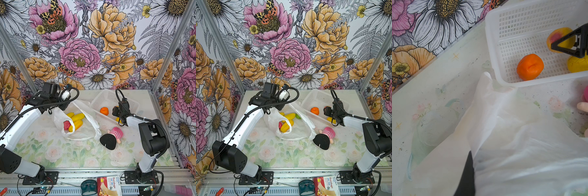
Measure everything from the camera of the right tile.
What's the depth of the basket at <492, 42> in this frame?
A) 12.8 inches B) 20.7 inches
A)
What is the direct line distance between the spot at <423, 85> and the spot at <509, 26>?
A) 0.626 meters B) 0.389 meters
B)
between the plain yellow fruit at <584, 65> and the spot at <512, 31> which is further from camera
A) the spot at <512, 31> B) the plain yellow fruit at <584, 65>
A)
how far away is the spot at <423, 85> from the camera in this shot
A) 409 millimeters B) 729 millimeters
A)
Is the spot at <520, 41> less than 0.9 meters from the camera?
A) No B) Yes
B)
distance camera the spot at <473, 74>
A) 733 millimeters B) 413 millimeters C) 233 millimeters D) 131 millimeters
B)
